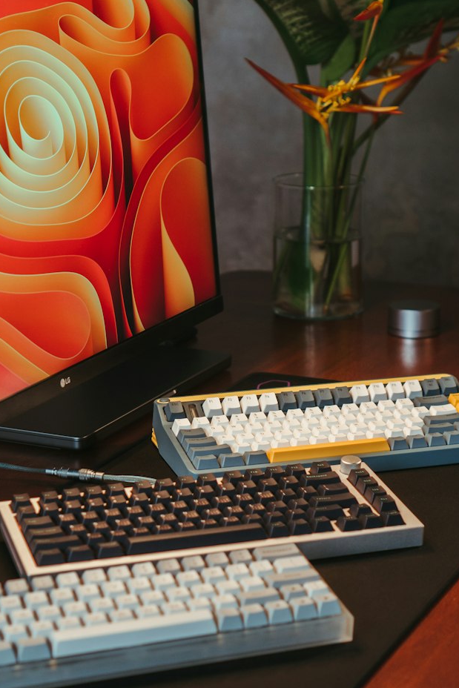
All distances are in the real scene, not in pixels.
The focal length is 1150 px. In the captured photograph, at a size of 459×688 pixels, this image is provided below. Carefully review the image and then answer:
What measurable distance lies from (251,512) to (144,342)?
1.23 ft

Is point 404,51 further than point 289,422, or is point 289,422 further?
point 404,51

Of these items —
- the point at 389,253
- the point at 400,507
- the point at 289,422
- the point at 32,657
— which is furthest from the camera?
the point at 389,253

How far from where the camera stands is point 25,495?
0.87m

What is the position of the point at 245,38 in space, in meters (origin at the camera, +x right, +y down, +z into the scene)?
(0.02, -0.47, 1.82)

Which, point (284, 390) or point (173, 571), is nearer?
point (173, 571)

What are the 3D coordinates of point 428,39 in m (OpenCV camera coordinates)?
(0.26, -0.40, 1.54)

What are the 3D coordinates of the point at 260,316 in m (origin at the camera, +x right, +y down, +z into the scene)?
(0.04, -0.04, 1.53)

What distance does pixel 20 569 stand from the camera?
2.53 ft

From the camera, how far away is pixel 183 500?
86 cm

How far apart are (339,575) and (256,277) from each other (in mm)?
962

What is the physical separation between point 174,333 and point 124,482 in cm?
29

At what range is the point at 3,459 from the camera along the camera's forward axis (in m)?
1.05

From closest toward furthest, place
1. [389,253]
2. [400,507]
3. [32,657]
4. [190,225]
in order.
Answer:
[32,657] < [400,507] < [190,225] < [389,253]

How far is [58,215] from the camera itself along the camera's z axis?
1048 mm

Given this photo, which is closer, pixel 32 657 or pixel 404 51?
pixel 32 657

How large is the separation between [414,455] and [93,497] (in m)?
0.30

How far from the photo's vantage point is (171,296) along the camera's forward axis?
1.23 meters

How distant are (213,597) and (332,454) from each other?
31 cm

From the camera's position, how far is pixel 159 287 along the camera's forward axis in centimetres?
121

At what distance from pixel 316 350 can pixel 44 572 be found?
68 centimetres

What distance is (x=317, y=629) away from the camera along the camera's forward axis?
715 mm

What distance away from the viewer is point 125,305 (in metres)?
1.15
